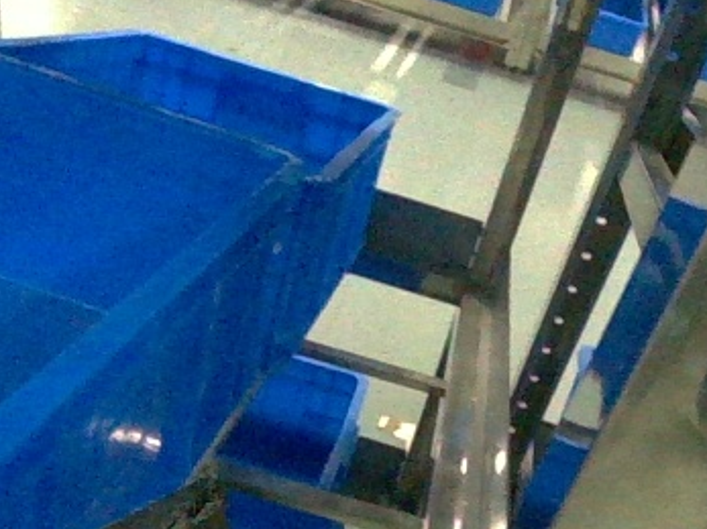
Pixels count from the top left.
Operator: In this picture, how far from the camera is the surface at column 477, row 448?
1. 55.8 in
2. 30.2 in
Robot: 2
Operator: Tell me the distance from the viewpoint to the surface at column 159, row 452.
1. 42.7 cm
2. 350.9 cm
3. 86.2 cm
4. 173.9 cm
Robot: 1
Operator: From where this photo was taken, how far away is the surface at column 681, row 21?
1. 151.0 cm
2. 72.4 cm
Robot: 2
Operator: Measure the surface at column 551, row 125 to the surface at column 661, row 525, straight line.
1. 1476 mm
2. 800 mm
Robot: 2
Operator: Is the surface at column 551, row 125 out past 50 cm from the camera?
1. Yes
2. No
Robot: 1
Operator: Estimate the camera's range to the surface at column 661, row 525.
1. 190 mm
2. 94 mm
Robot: 1
